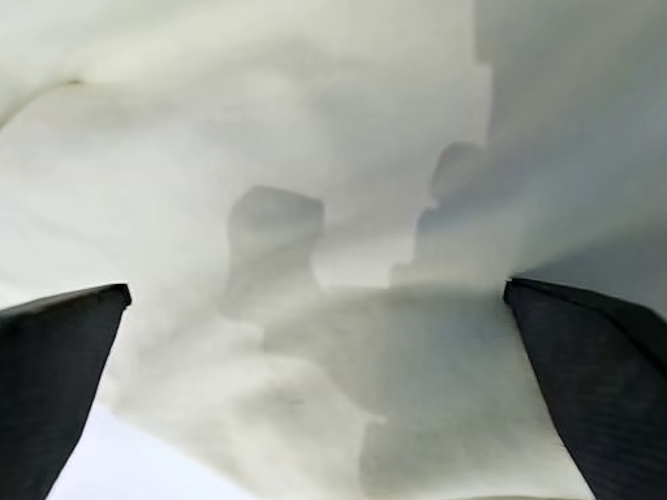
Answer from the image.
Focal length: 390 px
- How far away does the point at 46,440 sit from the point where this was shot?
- 7.1 cm.
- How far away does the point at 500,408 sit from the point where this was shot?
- 9.2 cm.
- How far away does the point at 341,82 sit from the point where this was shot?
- 11.1 cm.
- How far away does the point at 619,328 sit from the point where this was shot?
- 6.1 cm.
